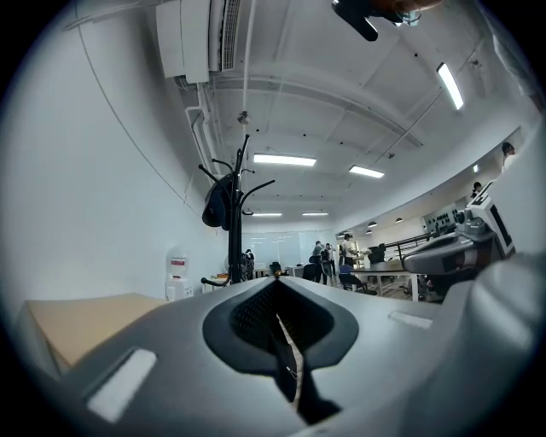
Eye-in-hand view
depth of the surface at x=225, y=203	54.2 cm
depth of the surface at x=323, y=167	361.6 cm
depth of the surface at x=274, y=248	518.0 cm
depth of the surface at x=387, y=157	290.9 cm
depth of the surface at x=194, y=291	207.6 cm
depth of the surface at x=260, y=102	180.3 cm
